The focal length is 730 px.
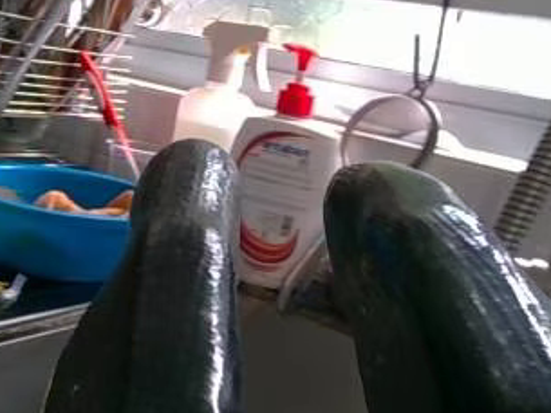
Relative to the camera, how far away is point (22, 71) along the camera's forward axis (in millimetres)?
564

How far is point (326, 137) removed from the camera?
1.810 feet

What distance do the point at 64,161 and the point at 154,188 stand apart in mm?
664

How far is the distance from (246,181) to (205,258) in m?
0.491

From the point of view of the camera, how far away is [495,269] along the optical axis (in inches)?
2.78

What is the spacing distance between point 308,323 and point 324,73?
0.694 ft

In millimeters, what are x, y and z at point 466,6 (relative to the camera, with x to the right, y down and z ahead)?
(143, -152, 554)

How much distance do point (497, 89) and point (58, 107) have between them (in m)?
0.378

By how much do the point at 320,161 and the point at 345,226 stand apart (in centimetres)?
46.1

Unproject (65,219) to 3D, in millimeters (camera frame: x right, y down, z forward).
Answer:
(-132, 8, 445)

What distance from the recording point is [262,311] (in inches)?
22.12

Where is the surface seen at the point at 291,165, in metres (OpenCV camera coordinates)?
(0.012, -0.032, 0.551)

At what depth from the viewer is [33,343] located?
0.407 metres

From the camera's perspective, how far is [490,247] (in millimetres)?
75

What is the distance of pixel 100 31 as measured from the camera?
63.3 cm

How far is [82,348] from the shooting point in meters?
0.063

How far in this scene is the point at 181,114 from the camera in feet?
2.050
